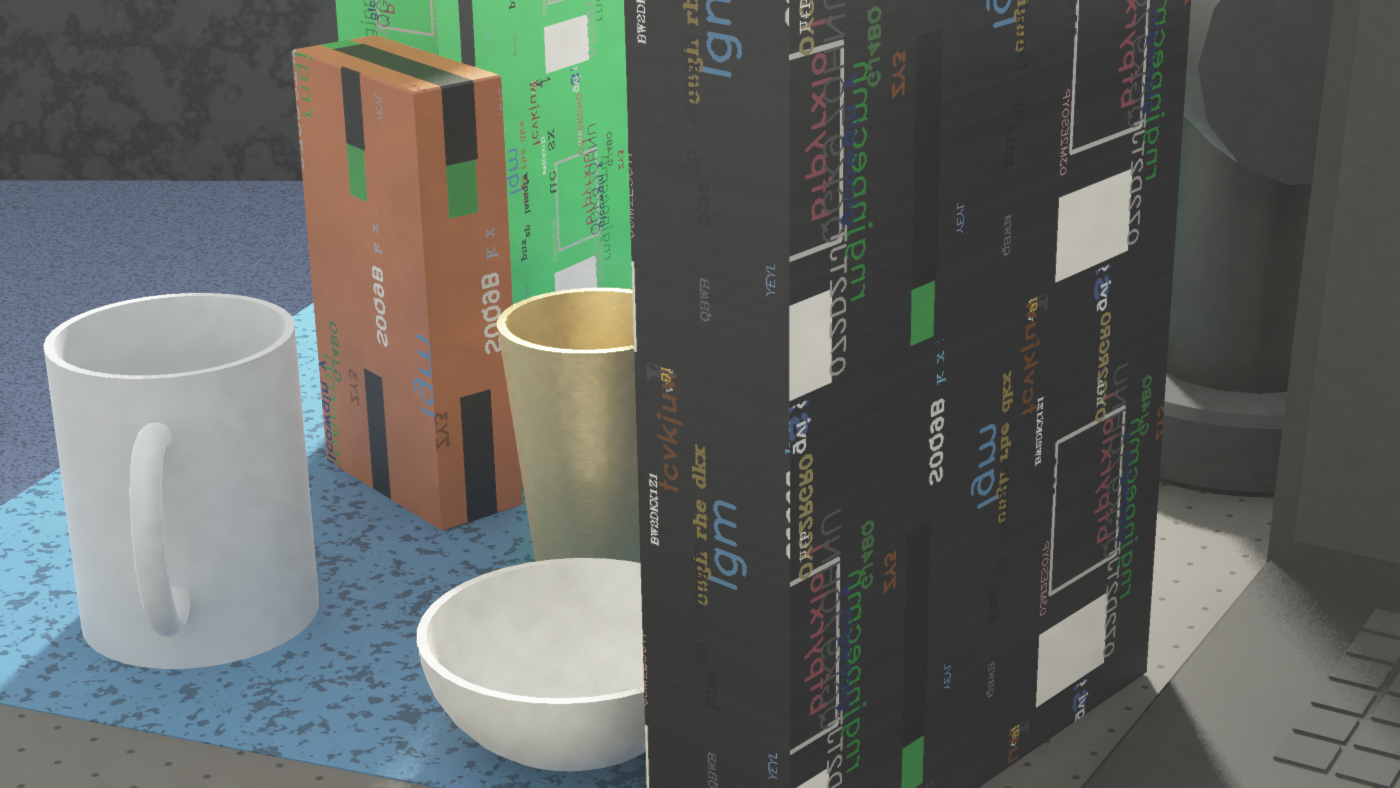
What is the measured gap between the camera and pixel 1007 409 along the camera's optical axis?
2.133 feet

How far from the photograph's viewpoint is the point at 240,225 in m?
3.620

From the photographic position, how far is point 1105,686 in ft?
2.417

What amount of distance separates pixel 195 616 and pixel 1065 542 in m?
0.294

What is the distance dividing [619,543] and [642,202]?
9.42 inches

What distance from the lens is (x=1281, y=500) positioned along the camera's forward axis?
2.635 ft

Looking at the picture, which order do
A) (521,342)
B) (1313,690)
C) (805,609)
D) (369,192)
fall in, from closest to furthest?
(805,609), (1313,690), (521,342), (369,192)

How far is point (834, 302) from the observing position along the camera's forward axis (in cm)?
57.6

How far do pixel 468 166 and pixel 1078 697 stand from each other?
0.964ft

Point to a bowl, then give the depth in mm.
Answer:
(543, 655), 750 mm

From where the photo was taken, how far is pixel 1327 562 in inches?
31.47

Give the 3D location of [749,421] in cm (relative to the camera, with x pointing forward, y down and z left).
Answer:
(58.4, 0.7, -1.3)

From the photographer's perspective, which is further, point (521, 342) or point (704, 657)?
point (521, 342)

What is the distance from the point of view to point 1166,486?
898 mm

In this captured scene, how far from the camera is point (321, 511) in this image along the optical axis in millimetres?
887

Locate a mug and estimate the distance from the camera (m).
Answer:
(184, 477), 0.744 m

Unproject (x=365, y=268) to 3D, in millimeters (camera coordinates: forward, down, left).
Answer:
(864, -48, 129)

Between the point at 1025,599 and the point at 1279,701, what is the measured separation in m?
0.097

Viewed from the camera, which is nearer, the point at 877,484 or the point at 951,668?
the point at 877,484
